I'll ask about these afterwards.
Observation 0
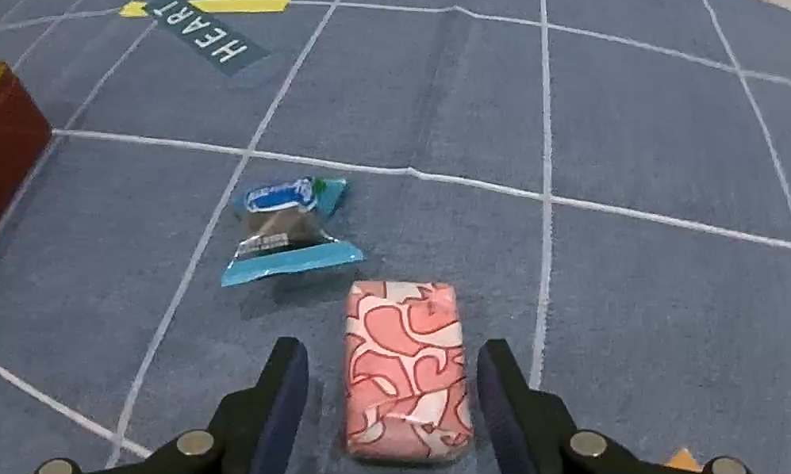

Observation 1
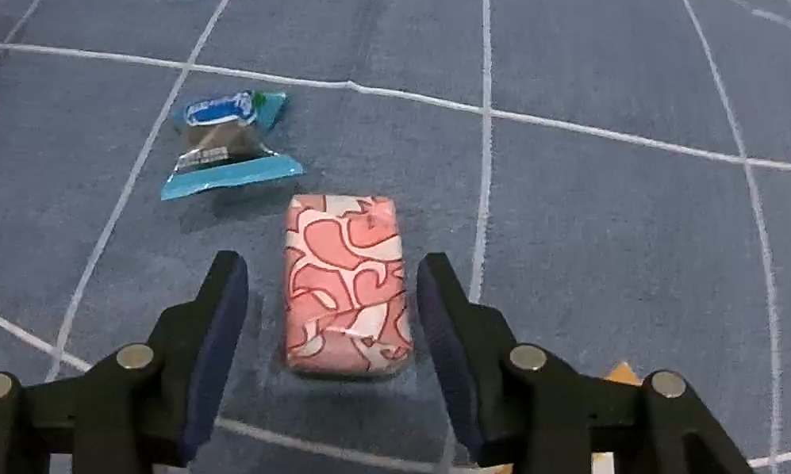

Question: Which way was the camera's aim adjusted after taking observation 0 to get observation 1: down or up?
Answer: down

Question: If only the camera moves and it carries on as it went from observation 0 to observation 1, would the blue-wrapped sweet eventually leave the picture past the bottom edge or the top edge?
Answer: the top edge

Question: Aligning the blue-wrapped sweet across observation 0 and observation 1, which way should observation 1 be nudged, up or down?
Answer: down

